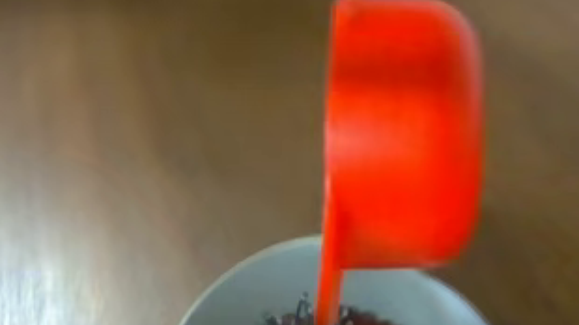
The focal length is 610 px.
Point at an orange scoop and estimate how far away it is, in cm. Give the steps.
Location: (404, 70)
Edge pixels: (325, 162), (480, 170)
Size in pixels = sqrt((480 - 325)^2 + (170 - 162)^2) = 155 px
Real size: about 2.6 cm
Depth = focal length * real size / size in pixels = 610 * 2.6 / 155 = 10.2 cm
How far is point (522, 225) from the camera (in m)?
0.345
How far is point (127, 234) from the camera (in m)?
0.420
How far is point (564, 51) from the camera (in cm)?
43.2
